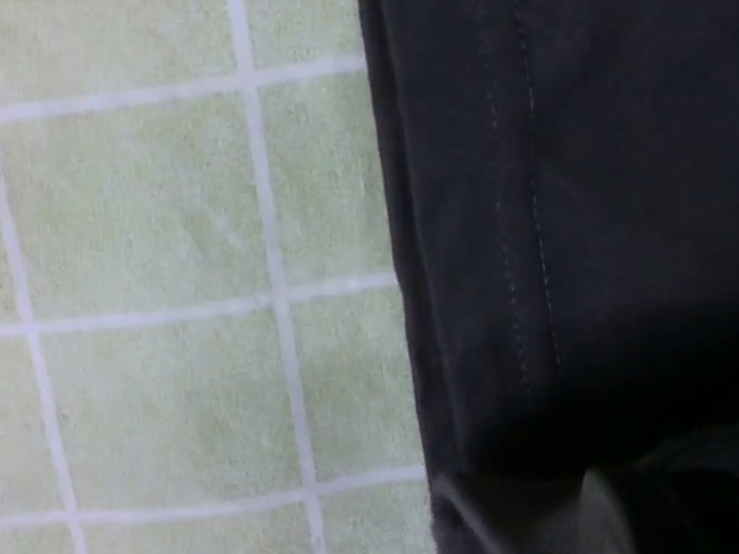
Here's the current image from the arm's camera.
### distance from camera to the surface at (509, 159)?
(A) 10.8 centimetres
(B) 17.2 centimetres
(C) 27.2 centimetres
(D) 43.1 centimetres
(B)

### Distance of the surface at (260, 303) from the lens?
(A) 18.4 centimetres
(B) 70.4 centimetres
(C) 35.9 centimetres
(A)

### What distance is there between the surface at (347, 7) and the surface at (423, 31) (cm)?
1.3 centimetres.

